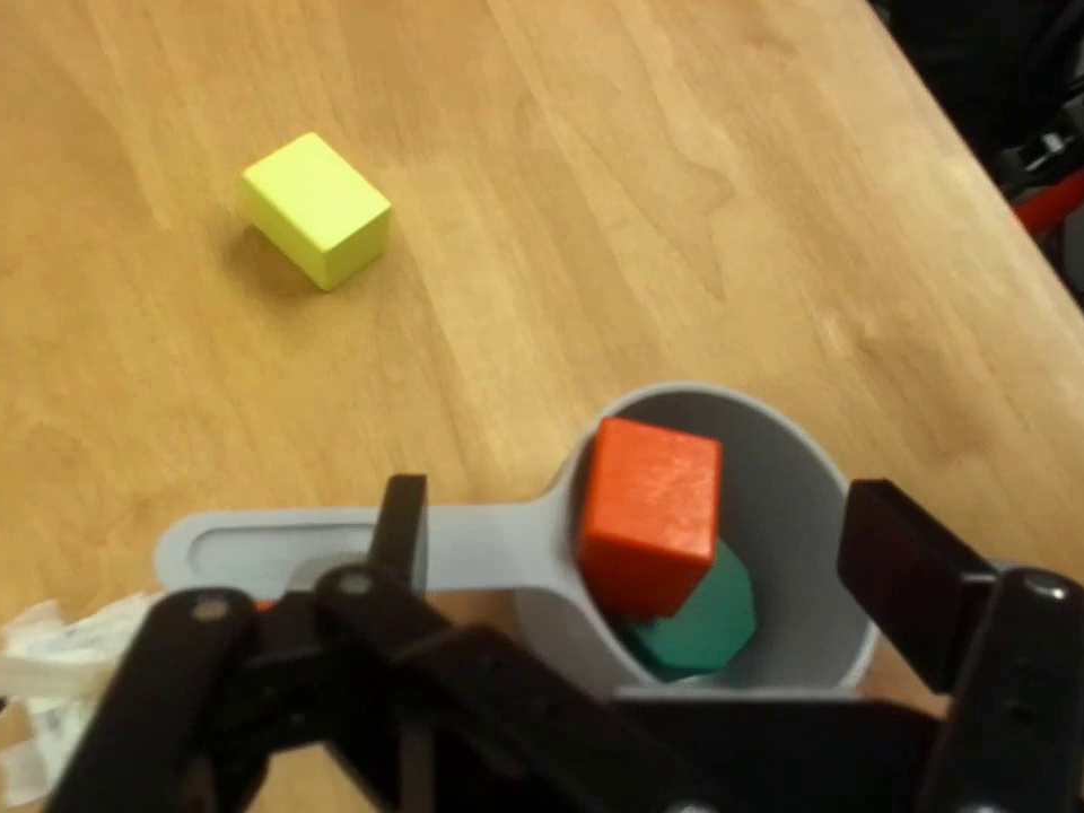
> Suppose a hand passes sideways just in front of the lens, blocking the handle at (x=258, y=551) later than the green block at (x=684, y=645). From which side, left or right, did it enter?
right
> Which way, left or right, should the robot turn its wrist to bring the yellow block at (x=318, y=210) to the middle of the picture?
left
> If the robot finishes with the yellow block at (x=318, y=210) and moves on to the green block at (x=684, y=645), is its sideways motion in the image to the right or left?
right
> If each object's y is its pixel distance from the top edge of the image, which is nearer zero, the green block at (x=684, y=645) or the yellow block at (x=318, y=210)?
the yellow block
